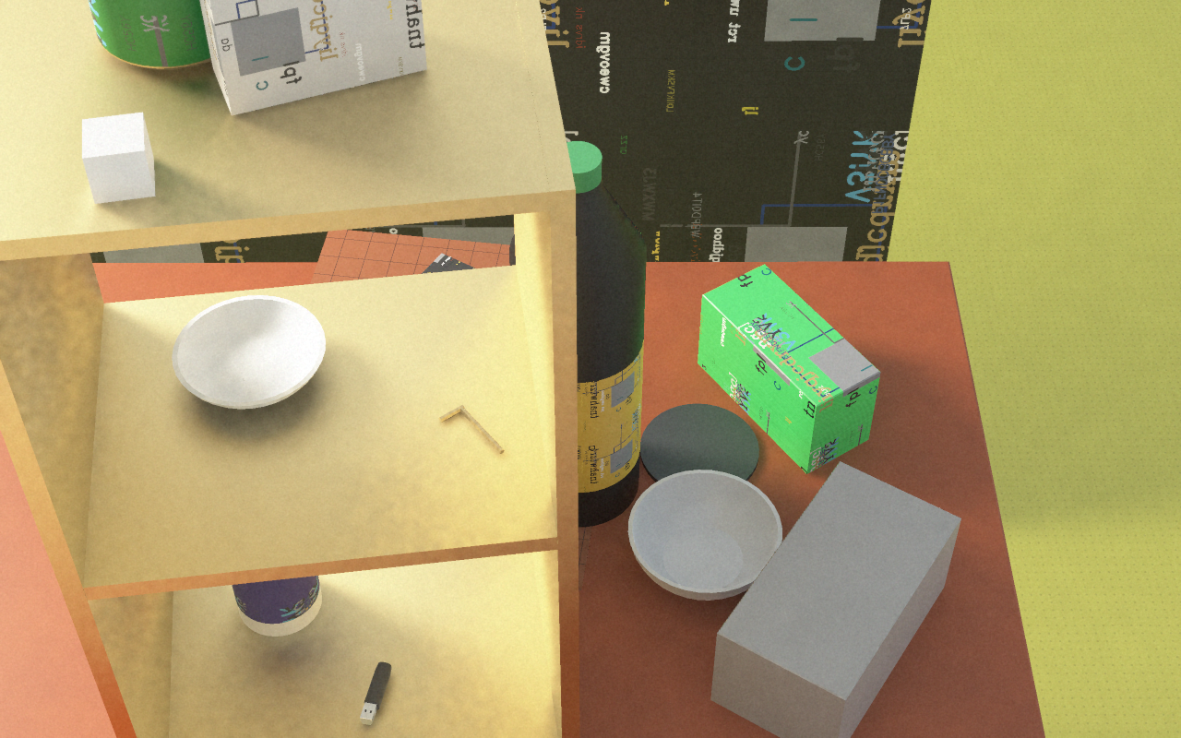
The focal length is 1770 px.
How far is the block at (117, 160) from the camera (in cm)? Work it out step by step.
Real span ~ 3.6 cm
Endpoints: (112, 116), (123, 200)
Span in the image = sqrt((123 - 112)**2 + (200 - 116)**2) = 85 px
Distance from the camera = focal length * real span / span in the image = 1770 * 3.6 / 85 = 75.0 cm
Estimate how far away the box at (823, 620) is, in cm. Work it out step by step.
Real span ~ 18.4 cm
Endpoints: (758, 725), (904, 491)
Span in the image = sqrt((904 - 758)**2 + (725 - 491)**2) = 276 px
Distance from the camera = focal length * real span / span in the image = 1770 * 18.4 / 276 = 118.0 cm
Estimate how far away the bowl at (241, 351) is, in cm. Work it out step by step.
Real span ~ 8.6 cm
Endpoints: (172, 351), (324, 351)
Span in the image = 324 - 172 = 152 px
Distance from the camera = focal length * real span / span in the image = 1770 * 8.6 / 152 = 100.1 cm
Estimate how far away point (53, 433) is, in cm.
88.6
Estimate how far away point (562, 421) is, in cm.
87.5
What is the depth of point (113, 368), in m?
1.027
